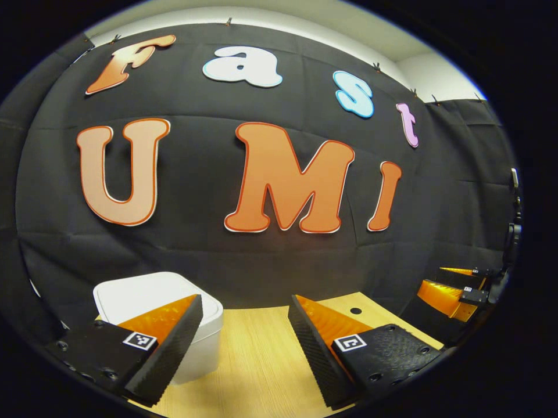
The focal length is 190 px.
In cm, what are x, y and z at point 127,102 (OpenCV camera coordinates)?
(-38.3, -33.8, 29.1)

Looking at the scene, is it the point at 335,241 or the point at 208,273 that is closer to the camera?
the point at 208,273

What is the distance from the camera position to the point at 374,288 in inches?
33.10

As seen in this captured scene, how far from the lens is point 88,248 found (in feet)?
1.043

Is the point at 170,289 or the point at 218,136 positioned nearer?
the point at 170,289

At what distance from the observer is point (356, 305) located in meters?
0.719

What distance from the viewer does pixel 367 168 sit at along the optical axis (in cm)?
56.9

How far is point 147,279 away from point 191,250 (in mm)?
157

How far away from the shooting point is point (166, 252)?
0.417 m

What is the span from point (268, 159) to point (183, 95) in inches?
11.72

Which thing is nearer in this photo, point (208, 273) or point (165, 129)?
point (165, 129)

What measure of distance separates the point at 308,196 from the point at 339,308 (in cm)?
60.1

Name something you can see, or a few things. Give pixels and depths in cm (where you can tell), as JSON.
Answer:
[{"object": "wooden desktop", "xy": [256, 353]}, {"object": "white garbage bin", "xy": [145, 294], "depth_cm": 24.0}]

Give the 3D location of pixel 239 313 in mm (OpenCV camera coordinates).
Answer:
(-134, 467, 611)

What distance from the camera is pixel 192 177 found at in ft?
1.288

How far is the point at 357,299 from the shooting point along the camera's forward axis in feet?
2.514

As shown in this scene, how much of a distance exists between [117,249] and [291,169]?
55.1cm

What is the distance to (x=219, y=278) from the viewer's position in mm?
501
